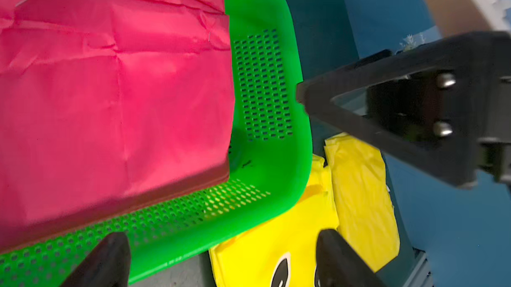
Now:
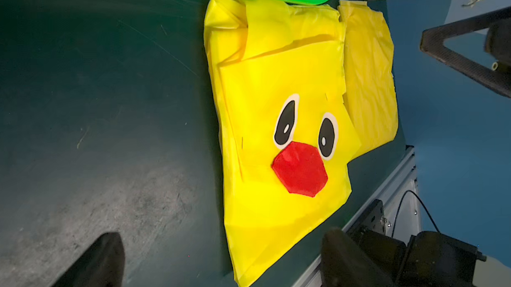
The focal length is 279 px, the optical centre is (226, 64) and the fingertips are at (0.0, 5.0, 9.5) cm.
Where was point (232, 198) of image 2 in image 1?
out of view
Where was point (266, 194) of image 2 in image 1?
out of view
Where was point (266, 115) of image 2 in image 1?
[260, 278]
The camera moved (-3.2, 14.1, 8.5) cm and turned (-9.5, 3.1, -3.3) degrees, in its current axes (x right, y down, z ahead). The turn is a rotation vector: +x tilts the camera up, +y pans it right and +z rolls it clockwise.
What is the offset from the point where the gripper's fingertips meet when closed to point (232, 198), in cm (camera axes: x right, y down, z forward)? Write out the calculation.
Same point in image 1: out of view, so can't triangulate
Depth by eye ~ 28.0 cm
Right of the camera ~ 0.6 cm
Down from the camera ~ 12.6 cm
From the fingertips = (right, down, depth) - fingertips = (0.6, 12.6, 28.0) - (0.0, 5.0, 9.5) = (0.6, 7.6, 18.5) cm
Between the fingers? no
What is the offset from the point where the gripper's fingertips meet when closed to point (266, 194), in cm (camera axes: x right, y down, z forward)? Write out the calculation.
Same point in image 1: out of view, so can't triangulate
Depth by eye ~ 31.0 cm
Right of the camera ~ 4.4 cm
Down from the camera ~ 13.5 cm
From the fingertips = (right, down, depth) - fingertips = (4.4, 13.5, 31.0) - (0.0, 5.0, 9.5) = (4.4, 8.5, 21.5) cm
Between the fingers? no
